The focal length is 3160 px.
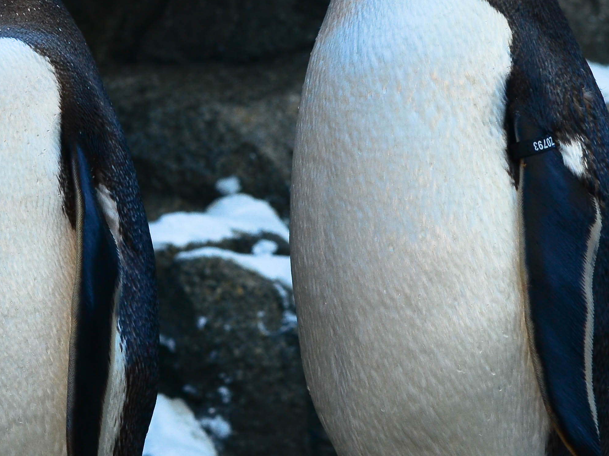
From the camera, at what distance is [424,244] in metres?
4.56

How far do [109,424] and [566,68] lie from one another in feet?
2.90

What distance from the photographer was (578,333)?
15.0 feet

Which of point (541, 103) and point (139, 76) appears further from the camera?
point (139, 76)

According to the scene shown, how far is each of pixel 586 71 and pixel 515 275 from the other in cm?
50

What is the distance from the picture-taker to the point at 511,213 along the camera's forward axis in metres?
4.60

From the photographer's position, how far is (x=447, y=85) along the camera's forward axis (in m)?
4.63

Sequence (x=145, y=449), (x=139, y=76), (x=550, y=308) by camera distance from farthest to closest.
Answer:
1. (x=139, y=76)
2. (x=145, y=449)
3. (x=550, y=308)

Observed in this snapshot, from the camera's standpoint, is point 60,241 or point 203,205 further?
point 203,205

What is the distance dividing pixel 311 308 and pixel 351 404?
0.62 feet

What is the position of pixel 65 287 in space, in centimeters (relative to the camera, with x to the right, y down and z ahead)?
(-36, 9, 476)

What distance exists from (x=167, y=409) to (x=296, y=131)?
2.47 meters

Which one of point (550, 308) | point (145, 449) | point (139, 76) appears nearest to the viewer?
point (550, 308)

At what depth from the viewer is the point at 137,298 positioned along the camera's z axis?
491 cm

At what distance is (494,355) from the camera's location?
4.54 meters

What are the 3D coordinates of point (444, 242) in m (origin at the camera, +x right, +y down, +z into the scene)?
(0.20, 0.02, 4.56)

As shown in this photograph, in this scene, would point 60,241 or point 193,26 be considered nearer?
point 60,241

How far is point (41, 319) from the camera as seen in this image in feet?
15.4

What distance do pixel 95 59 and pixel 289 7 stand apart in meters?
0.86

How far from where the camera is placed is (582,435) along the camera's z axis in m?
4.45

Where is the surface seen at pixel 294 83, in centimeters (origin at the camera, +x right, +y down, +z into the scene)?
(-3, -41, 892)

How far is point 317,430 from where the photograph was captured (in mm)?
7707

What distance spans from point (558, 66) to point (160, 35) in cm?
529
